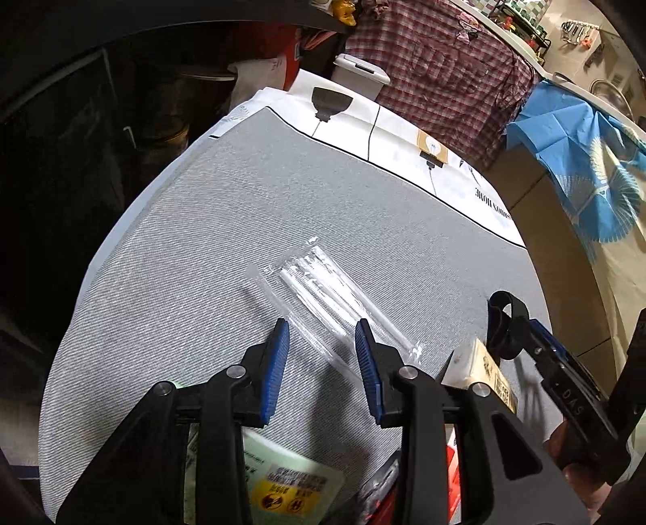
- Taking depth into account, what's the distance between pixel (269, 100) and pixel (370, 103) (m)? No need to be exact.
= 0.14
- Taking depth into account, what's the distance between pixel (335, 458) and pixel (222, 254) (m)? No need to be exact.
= 0.12
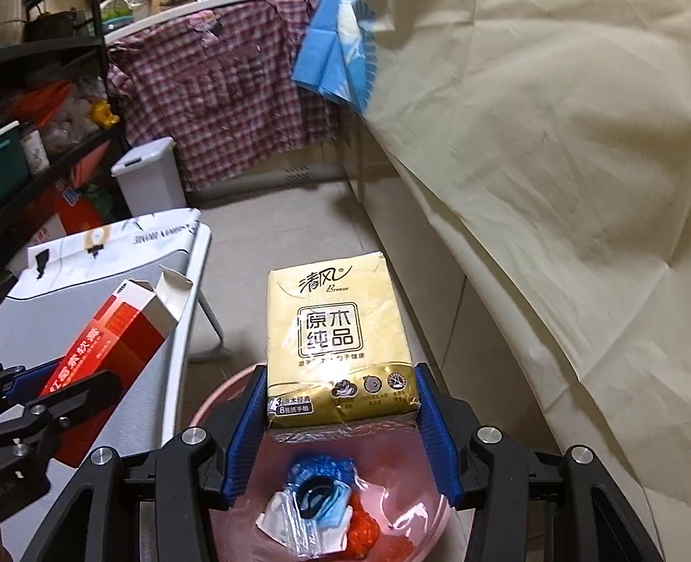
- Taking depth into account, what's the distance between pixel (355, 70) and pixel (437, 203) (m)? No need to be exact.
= 0.31
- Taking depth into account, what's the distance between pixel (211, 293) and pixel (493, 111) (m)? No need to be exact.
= 0.83
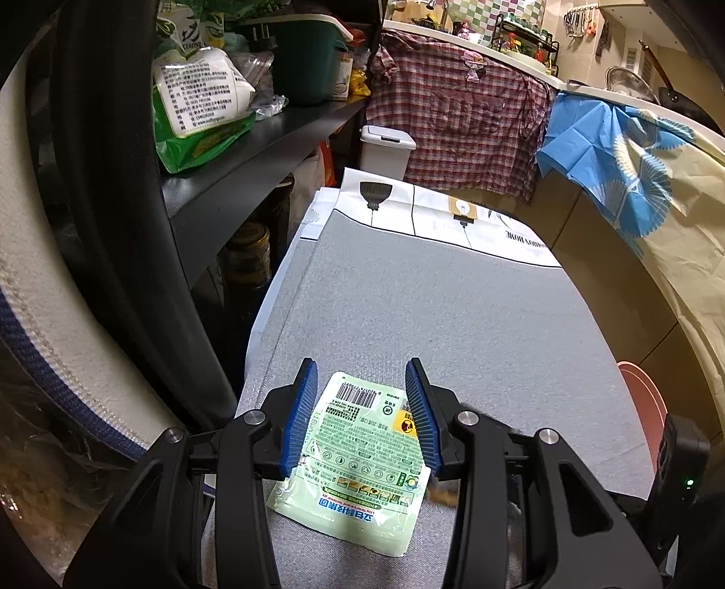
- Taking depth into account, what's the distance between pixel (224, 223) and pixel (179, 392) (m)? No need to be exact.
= 0.10
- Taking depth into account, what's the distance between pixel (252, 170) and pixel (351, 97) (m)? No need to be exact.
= 0.81
